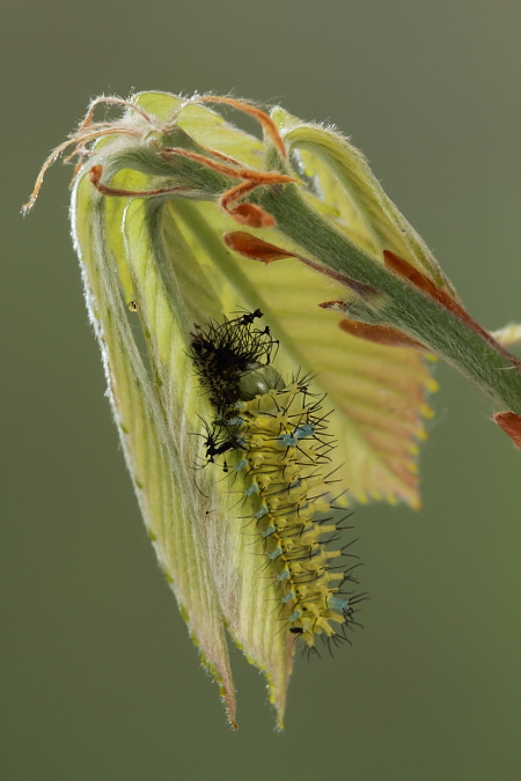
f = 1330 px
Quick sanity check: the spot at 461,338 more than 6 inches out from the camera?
no

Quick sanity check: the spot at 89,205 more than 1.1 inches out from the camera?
yes

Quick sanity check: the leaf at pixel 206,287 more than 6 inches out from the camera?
no

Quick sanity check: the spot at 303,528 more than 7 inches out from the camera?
no

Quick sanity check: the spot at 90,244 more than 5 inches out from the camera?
no

